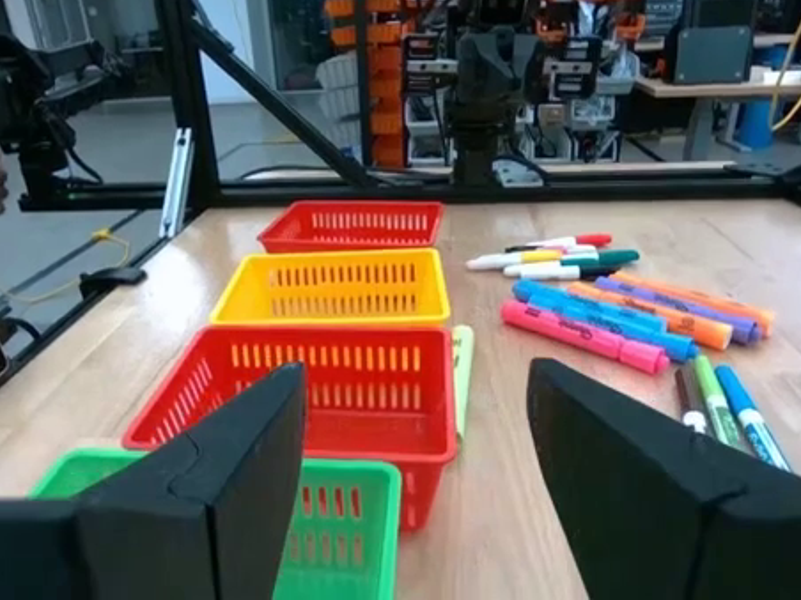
* **left or right from the gripper to the purple marker near (746, 331):** right
* **forward reach from fingertips to the orange marker near (711, 333):** 26 cm
* **the purple marker near (746, 331) forward separation from the fingertips along the approach axis:** 26 cm
* **gripper advance to level with the green marker near (706, 376):** 21 cm
* **the orange marker near (711, 333) L-R distance from jaws:** right 23 cm
* **the green marker near (706, 376) lateral side relative to the gripper:** right
